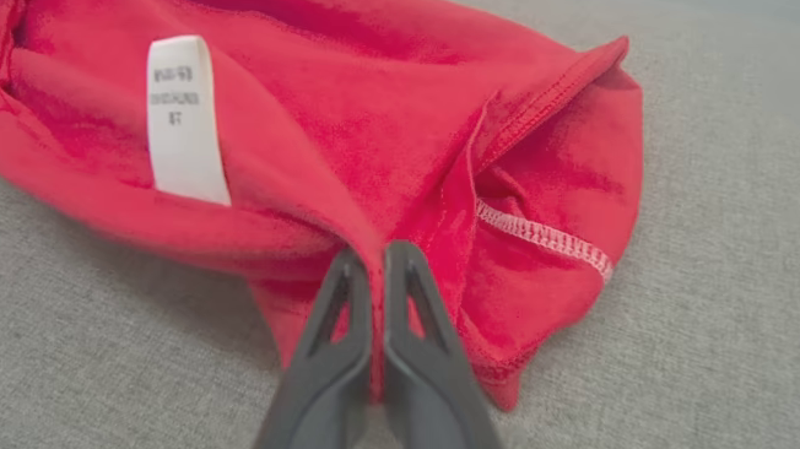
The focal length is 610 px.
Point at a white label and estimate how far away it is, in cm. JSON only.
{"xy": [180, 91], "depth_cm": 12.2}
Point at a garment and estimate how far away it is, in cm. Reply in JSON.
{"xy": [426, 128], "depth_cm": 17.2}
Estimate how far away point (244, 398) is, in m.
0.159
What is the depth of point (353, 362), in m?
0.074
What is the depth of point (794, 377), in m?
0.162
